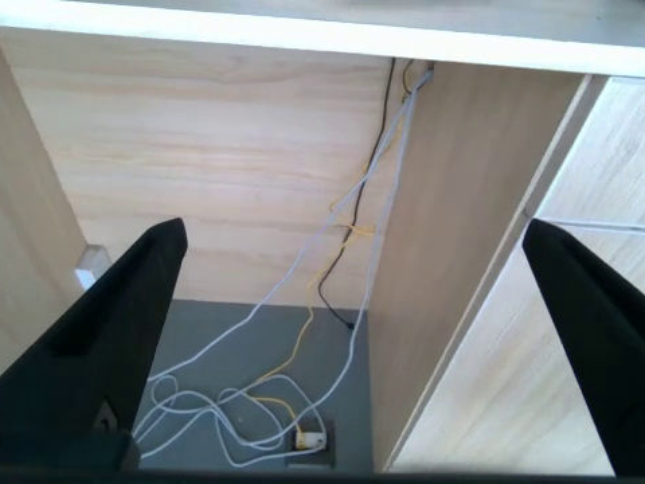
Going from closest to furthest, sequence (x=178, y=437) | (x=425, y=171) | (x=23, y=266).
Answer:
1. (x=425, y=171)
2. (x=23, y=266)
3. (x=178, y=437)

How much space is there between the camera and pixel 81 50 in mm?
836

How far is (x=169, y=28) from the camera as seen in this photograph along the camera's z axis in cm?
21.5

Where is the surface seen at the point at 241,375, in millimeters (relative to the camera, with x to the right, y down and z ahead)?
(-213, 358, 1198)

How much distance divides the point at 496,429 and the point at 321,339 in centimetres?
62.7

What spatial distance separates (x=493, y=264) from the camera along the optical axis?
0.49 metres

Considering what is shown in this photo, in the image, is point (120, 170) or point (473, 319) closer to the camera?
point (473, 319)

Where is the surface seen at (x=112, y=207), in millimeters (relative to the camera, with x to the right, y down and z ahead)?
(-508, -82, 1102)

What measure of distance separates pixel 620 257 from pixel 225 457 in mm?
994

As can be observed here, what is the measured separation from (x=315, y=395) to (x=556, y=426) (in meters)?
0.64

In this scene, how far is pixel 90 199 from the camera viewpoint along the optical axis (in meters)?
1.09

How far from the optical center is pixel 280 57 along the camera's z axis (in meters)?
0.83

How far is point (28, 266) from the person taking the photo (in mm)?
959

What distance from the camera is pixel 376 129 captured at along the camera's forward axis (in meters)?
0.92

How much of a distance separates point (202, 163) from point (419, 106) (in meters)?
0.48

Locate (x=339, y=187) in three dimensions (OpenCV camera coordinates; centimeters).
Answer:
(4.1, -12.1, 102.5)

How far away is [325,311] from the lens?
132.3 cm

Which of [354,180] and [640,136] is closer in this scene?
[640,136]

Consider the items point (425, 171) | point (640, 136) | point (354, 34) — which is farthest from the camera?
point (425, 171)

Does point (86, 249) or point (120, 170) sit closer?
point (120, 170)

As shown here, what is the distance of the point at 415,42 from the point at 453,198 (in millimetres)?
443

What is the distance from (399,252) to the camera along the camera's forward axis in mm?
929

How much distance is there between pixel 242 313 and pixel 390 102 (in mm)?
752
